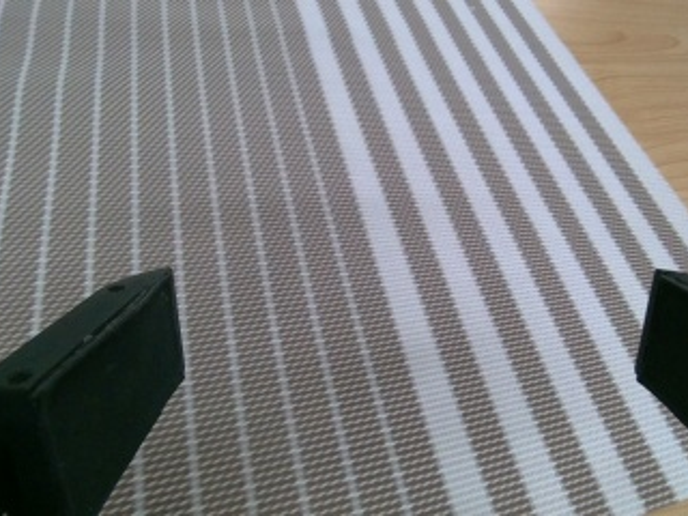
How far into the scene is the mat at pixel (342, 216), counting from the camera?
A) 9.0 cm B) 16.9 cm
B) 16.9 cm

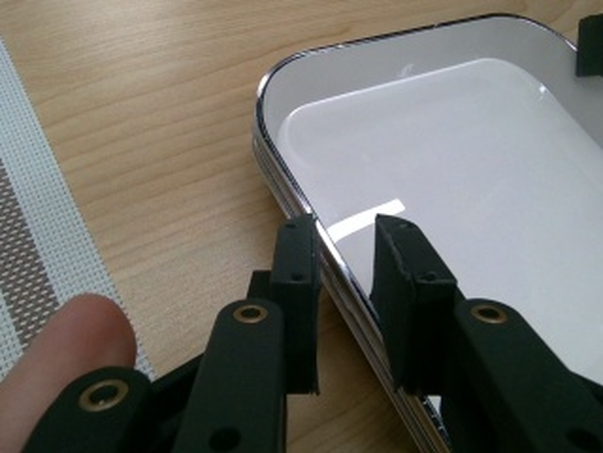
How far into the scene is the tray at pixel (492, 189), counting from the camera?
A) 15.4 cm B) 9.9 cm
A) 15.4 cm

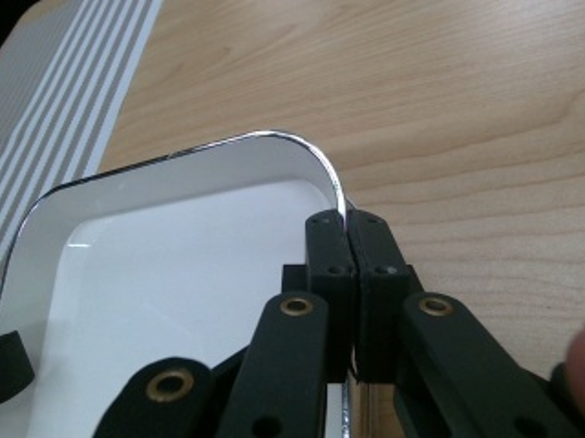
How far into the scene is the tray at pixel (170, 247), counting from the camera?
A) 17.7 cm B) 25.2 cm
A) 17.7 cm

